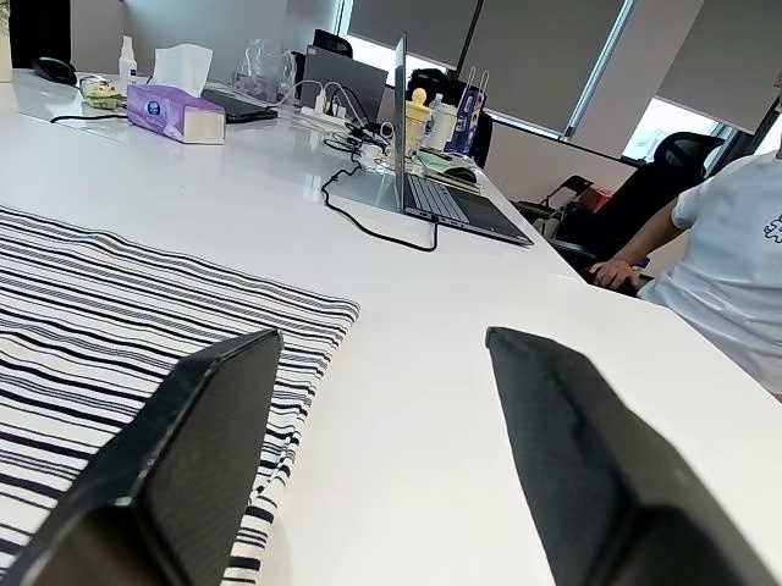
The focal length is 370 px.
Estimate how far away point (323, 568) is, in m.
0.15
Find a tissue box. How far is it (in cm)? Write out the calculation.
Pixel: (166, 110)
Opposite edges: (168, 136), (184, 92)
Size in the image = sqrt((184 - 168)^2 + (136 - 92)^2) = 47 px
Actual size: about 7.3 cm
Depth = focal length * actual size / size in the image = 370 * 7.3 / 47 = 57.5 cm
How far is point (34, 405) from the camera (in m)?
0.17
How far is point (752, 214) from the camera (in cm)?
87.6
